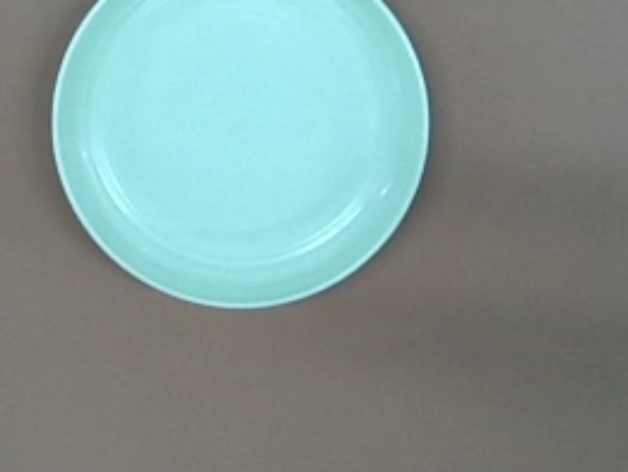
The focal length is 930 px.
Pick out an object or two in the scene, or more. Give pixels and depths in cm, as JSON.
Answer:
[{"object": "green plate", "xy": [239, 121], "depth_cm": 50.4}]

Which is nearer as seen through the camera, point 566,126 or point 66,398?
point 566,126

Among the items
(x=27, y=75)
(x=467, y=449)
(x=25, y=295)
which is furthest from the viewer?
(x=467, y=449)

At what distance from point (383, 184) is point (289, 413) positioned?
153mm

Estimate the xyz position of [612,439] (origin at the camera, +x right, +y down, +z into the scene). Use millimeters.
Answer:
(175, 119, 577)

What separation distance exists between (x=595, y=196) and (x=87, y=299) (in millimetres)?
293

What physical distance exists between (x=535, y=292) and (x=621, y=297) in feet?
0.162

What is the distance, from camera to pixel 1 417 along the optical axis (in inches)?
21.93

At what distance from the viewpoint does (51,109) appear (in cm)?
50.2

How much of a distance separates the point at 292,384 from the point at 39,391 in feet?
0.494

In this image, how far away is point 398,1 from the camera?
49.4 centimetres

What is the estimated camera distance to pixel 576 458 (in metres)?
0.580

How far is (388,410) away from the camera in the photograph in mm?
566

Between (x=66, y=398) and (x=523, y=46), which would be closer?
(x=523, y=46)

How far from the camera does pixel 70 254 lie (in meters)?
0.528

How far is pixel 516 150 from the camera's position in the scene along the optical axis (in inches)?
20.56

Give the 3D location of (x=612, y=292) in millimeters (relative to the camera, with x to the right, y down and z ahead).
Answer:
(168, 31, 550)

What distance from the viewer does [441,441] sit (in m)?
0.573
